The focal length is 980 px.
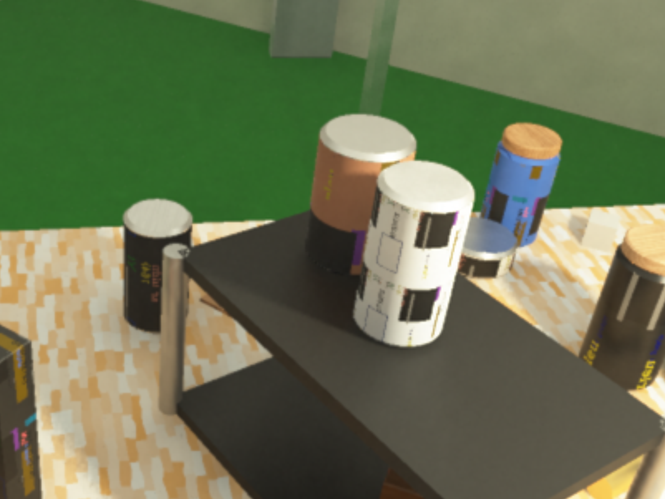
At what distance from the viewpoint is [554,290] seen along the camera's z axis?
1.126 meters

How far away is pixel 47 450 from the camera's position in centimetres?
81.6

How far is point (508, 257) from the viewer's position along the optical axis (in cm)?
111.9

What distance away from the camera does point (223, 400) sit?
880 mm

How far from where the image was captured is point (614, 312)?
0.953 metres

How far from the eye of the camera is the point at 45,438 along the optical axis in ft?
2.715

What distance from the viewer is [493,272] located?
112.0 cm

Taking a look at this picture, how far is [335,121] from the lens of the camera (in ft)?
2.528

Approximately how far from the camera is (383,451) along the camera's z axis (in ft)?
2.089
